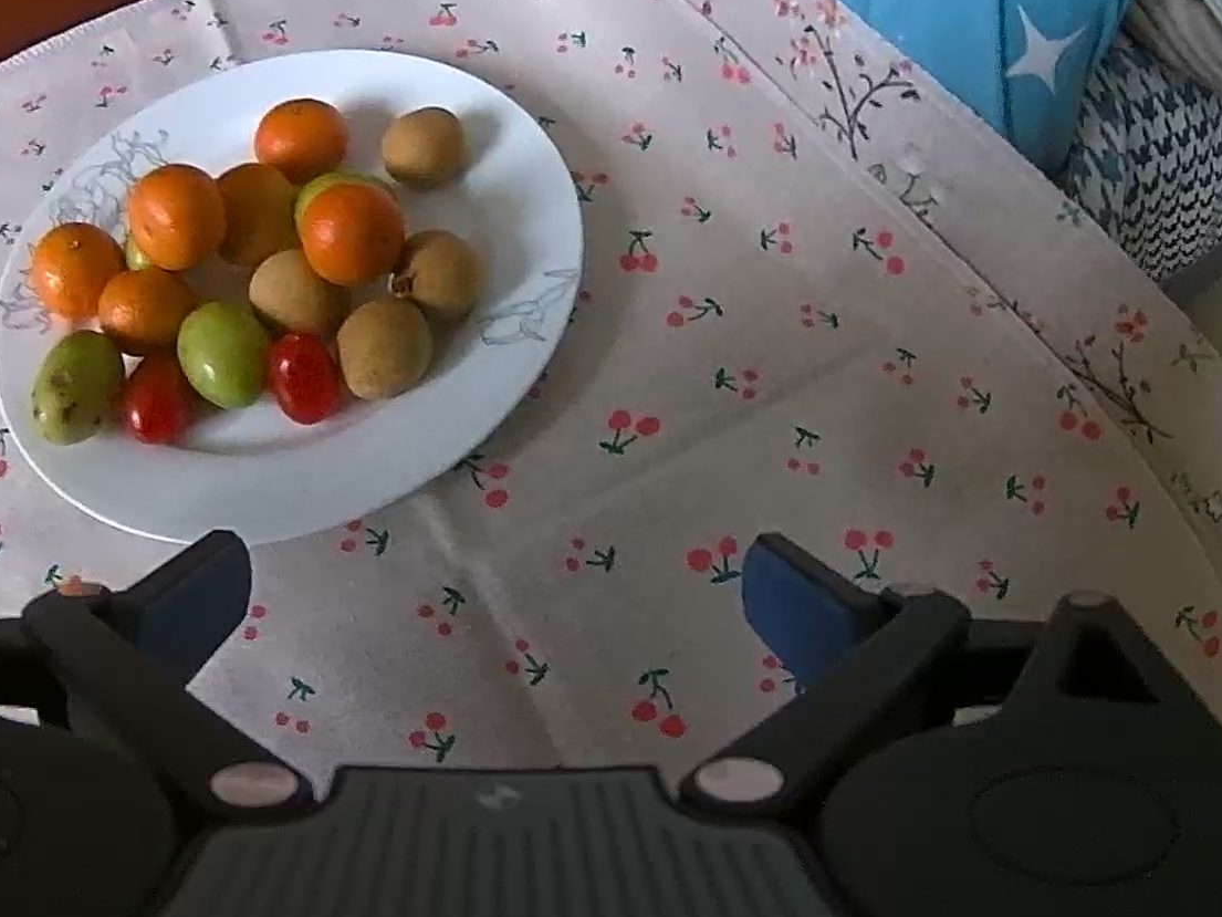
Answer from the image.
Which direction word would mislead someone about where the kiwi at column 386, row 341 is relative to the round orange fruit at column 171, row 206, right or left? left
If the kiwi drifted to the left in the image, would it gain clearance from the round orange fruit at column 171, row 206? no
Which of the round orange fruit at column 171, row 206 or the white plate at column 263, row 476 would throw a shadow covering more area if both stood equally far from a single light? the white plate
For the sentence 'the round orange fruit at column 171, row 206 is ___ than the white plate at column 263, row 476', which word would give a wrong statement, bigger or smaller? bigger
If only the left half of the picture were blacked out, would the white plate at column 263, row 476 be mostly blacked out too? yes
